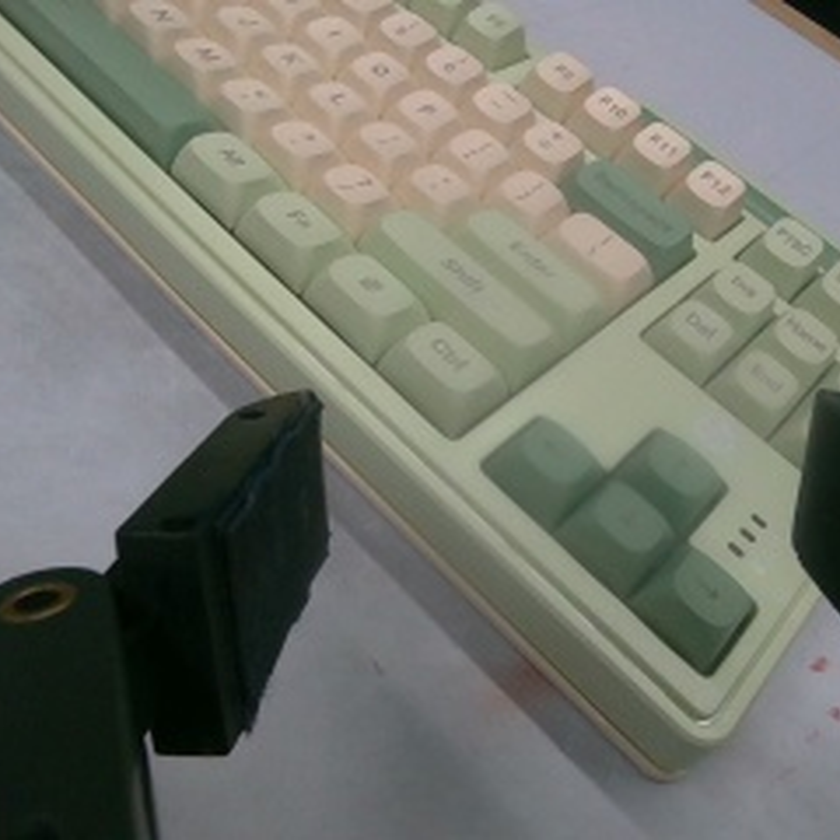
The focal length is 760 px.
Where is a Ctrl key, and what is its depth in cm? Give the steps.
Pixel: (439, 372)
Edge pixels: (404, 337), (480, 414)
Apparent span = sqrt((480 - 404)^2 + (414 - 337)^2) = 108 px
Physical span ≈ 2.2 cm
Distance = focal length * physical span / apparent span = 760 * 2.2 / 108 = 15.5 cm
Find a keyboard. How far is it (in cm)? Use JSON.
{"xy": [449, 236], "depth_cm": 18.2}
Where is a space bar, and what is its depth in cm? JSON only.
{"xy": [92, 54], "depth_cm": 18.1}
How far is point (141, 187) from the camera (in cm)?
17.0
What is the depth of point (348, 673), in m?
0.140
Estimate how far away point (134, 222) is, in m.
0.171
